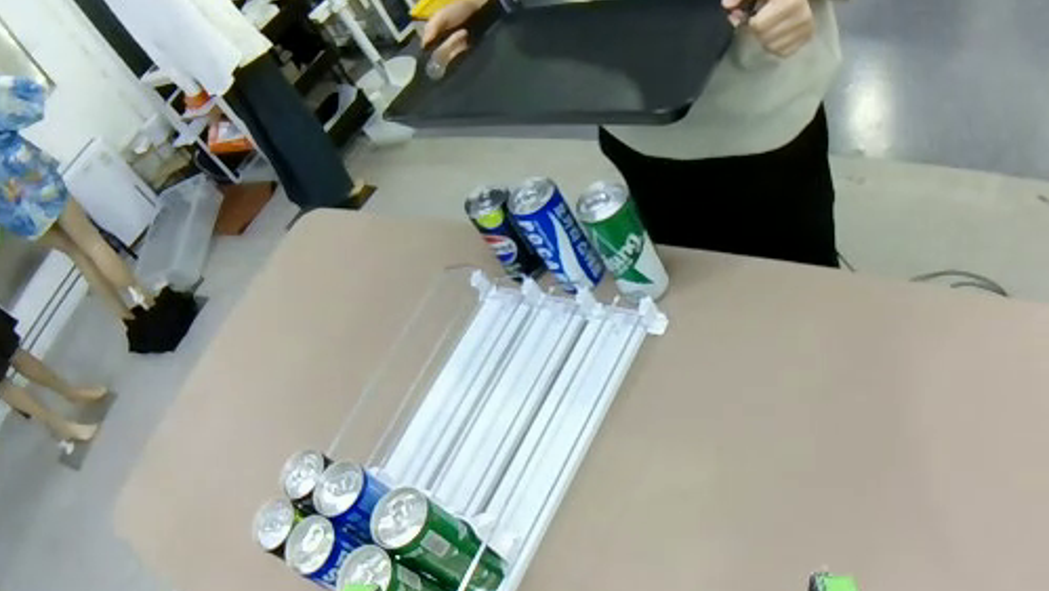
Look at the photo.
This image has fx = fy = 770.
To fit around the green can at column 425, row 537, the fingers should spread 5 centimeters.
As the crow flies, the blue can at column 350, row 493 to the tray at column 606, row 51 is 49 centimeters.
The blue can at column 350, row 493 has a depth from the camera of 59 centimeters.
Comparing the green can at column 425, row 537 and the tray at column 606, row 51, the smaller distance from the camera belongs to the green can.
